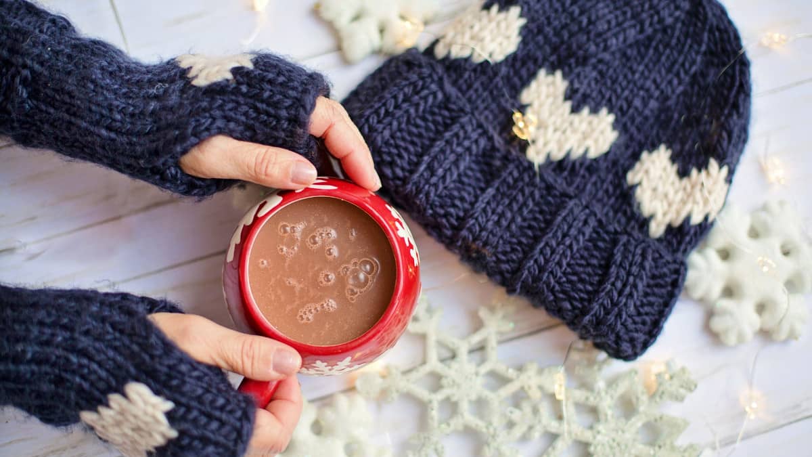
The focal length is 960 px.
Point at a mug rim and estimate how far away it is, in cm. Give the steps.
Pixel: (378, 222)
Edges: (294, 347), (358, 186)
Apparent size = √((358 − 294)² + (347 − 186)²) = 173 px
Physical size ≈ 8.8 cm
Depth = focal length × physical size ÷ apparent size = 960 × 8.8 ÷ 173 = 48.8 cm
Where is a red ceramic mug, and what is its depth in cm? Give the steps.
Pixel: (337, 351)
Edges: (239, 388), (406, 226)
Apparent size = √((406 − 239)² + (388 − 226)²) = 233 px
Physical size ≈ 12.0 cm
Depth = focal length × physical size ÷ apparent size = 960 × 12.0 ÷ 233 = 49.4 cm
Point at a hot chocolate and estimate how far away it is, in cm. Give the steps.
Pixel: (321, 271)
Edges: (275, 214), (368, 328)
Apparent size = √((368 − 275)² + (328 − 214)²) = 147 px
Physical size ≈ 7.6 cm
Depth = focal length × physical size ÷ apparent size = 960 × 7.6 ÷ 147 = 49.6 cm
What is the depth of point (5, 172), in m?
0.590
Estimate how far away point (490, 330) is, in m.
0.592
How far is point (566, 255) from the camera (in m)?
0.563
